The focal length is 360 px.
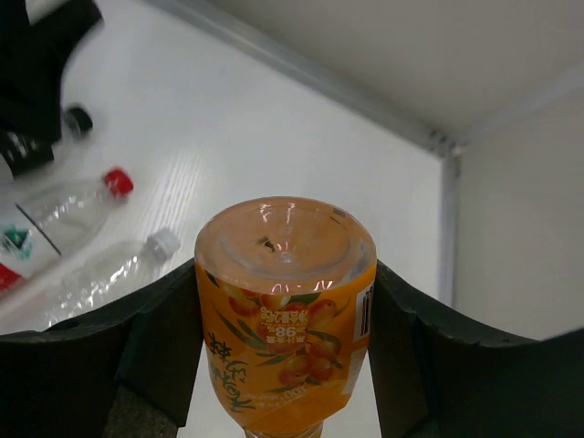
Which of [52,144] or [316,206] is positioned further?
[52,144]

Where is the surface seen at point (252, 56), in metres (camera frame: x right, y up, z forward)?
(-0.077, 0.260, 0.577)

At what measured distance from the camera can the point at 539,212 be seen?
1.863 feet

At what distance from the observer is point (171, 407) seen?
99 mm

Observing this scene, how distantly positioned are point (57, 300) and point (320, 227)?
1.192 feet

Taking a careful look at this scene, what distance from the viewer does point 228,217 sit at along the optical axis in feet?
0.444

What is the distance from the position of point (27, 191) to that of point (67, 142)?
0.066 metres

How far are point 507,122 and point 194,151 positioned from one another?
59.0cm

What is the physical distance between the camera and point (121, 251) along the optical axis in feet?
1.352

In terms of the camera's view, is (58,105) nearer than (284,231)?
No

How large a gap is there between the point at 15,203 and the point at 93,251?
9.1 centimetres

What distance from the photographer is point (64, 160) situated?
1.341 ft

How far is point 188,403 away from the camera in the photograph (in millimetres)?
115

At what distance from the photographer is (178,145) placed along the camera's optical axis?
477 millimetres

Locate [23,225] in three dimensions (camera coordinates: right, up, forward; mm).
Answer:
(-256, -9, 327)

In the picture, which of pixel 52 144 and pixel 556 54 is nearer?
pixel 52 144

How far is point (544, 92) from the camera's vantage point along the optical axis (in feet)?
2.051

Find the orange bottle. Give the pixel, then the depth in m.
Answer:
(285, 292), 0.099 m
